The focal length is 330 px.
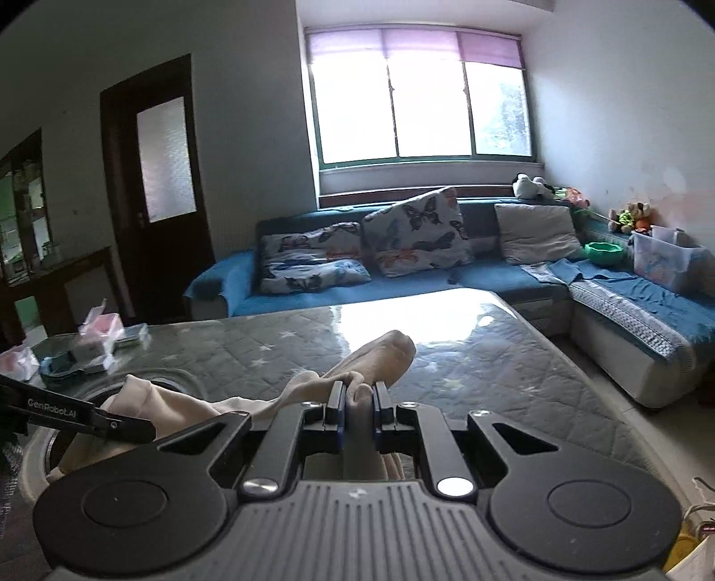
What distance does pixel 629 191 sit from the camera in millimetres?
1550

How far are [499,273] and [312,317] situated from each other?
145.1cm

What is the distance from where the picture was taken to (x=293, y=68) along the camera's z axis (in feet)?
5.754

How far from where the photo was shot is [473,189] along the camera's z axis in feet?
7.667

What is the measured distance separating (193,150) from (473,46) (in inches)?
101.87

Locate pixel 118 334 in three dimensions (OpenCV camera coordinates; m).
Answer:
(-0.499, 0.053, 0.564)

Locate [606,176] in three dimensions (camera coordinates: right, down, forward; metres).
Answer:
(1.796, -0.955, 1.749)

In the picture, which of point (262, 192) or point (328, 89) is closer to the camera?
point (262, 192)

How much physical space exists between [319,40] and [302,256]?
2.052 metres

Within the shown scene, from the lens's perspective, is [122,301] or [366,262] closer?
[366,262]

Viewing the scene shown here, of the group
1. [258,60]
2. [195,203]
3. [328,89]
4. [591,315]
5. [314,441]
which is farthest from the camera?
[328,89]

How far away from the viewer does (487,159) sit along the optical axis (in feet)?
8.723

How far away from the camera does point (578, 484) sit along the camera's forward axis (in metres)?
0.048

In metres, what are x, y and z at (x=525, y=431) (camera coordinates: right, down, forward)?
(0.044, 0.032, 0.074)

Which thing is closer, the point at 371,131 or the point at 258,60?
the point at 258,60

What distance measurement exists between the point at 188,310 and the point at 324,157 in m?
1.875

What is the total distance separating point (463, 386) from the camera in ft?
1.197

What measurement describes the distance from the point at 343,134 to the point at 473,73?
1.382 m

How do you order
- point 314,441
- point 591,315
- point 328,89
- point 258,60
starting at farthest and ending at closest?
point 328,89 > point 258,60 > point 591,315 > point 314,441

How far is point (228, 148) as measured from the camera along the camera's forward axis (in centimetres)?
192.8

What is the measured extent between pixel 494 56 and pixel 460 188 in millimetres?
1539

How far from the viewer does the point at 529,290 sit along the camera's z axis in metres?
1.524

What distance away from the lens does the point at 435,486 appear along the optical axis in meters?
0.056
